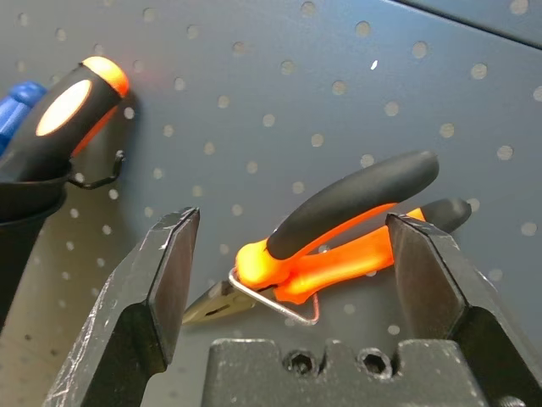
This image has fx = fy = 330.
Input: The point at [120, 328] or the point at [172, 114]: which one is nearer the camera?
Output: point at [120, 328]
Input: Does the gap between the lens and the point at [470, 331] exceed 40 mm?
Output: Yep.
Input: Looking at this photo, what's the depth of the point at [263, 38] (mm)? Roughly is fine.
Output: 149
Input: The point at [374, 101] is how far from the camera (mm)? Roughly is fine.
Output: 144
